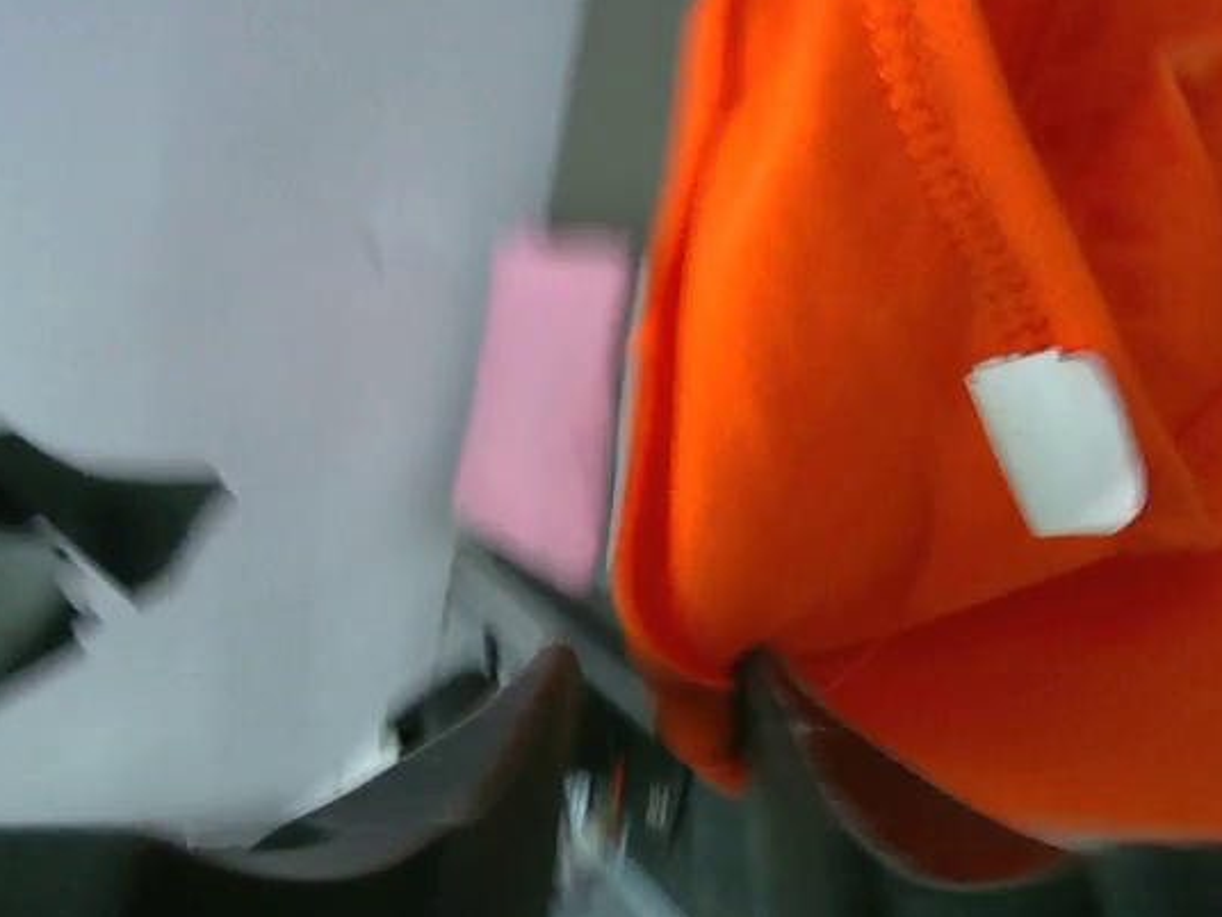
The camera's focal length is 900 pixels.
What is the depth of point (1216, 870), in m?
0.034
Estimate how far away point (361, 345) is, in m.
0.774
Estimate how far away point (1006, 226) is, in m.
0.143
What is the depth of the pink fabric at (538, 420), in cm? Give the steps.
True span ≈ 25.2 cm
Edge pixels: (525, 566), (556, 235)
Span in pixels = √((556 − 525)² + (566 − 235)²) = 332 px
Distance = focal length × true span ÷ span in pixels = 900 × 25.2 ÷ 332 = 68.3 cm
